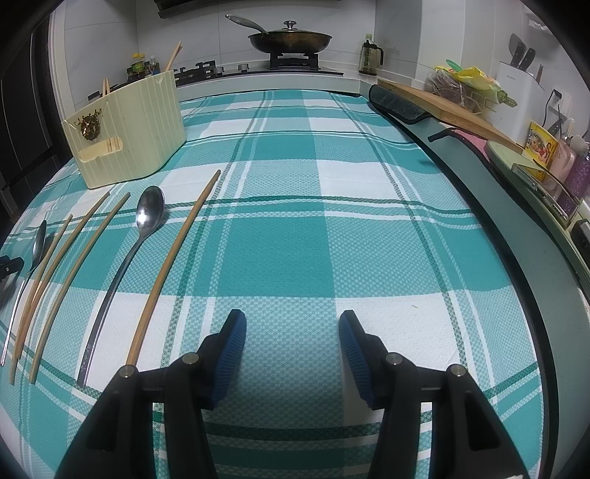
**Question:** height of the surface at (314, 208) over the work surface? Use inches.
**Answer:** 0.0 inches

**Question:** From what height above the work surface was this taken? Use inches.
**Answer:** 4.7 inches

